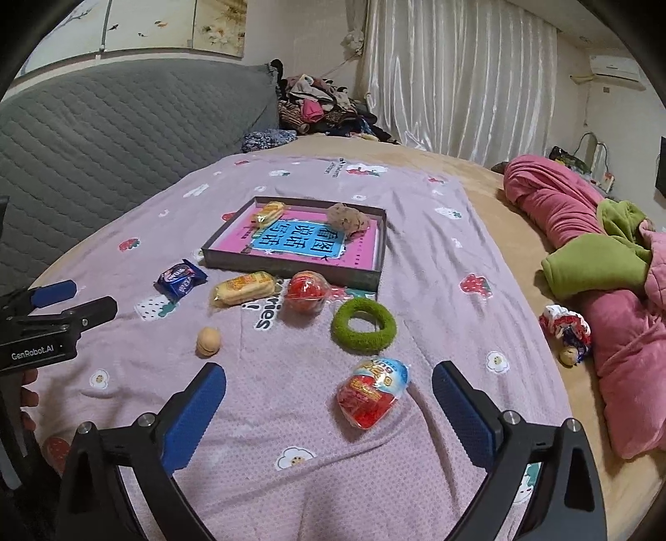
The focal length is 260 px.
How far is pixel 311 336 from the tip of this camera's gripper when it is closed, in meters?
0.170

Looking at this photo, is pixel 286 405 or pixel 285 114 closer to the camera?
pixel 286 405

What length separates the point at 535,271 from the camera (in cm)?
45.1

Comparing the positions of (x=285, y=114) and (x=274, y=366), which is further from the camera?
(x=285, y=114)

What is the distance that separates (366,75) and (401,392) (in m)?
2.791

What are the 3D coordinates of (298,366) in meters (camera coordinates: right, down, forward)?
(-0.034, 0.081, 0.263)

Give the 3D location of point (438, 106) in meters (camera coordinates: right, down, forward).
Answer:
(1.058, -1.816, 1.872)

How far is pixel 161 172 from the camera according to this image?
73.1cm

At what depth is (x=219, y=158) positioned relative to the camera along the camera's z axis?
3.432 feet

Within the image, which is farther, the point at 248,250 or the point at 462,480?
the point at 248,250

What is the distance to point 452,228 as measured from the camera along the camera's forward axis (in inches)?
21.01

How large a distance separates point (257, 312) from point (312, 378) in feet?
0.415

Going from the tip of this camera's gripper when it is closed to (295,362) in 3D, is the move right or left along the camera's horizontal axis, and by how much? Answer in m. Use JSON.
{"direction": "left", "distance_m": 0.039}

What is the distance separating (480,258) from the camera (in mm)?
452

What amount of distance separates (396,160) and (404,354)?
3.492 feet

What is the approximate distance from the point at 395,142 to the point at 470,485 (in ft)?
7.971

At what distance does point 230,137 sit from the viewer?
1084 mm

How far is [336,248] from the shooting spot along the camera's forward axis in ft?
1.498

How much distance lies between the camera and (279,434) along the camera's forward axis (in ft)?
0.667

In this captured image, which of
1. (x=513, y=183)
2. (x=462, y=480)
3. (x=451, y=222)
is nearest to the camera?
(x=462, y=480)

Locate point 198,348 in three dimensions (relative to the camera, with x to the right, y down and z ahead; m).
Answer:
(-0.154, 0.067, 0.266)

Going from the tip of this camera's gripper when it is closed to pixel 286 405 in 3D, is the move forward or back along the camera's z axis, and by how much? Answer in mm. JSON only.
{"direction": "forward", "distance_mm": 98}

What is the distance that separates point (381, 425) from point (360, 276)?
0.215 metres

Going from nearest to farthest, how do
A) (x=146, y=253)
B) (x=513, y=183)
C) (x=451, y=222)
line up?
1. (x=146, y=253)
2. (x=451, y=222)
3. (x=513, y=183)

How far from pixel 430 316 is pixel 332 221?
265 mm

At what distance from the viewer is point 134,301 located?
12.59 inches

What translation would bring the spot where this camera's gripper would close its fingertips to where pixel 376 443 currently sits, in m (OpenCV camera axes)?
(0.039, 0.097, 0.064)
